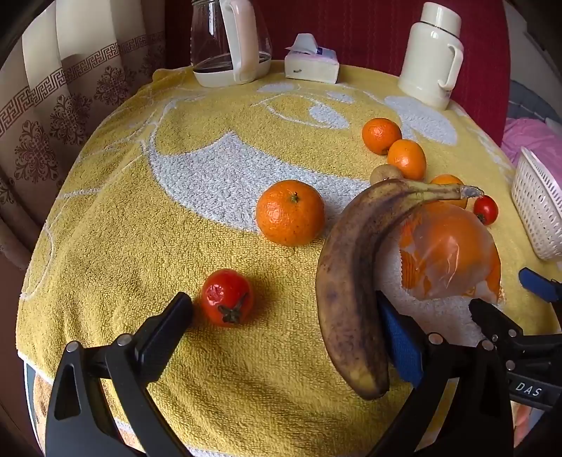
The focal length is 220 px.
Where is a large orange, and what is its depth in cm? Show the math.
Pixel: (289, 210)
Edges: (256, 213), (324, 213)
Size in the image = 324 - 256 = 68 px
Real size ~ 3.7 cm
Distance = focal length * real size / size in the image = 220 * 3.7 / 68 = 12.0 cm
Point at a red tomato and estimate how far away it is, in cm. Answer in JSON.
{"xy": [227, 295], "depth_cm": 9.2}
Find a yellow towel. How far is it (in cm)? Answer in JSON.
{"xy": [153, 208], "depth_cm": 15.1}
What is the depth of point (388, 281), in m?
0.119
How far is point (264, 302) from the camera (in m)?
0.113
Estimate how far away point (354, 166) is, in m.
0.178
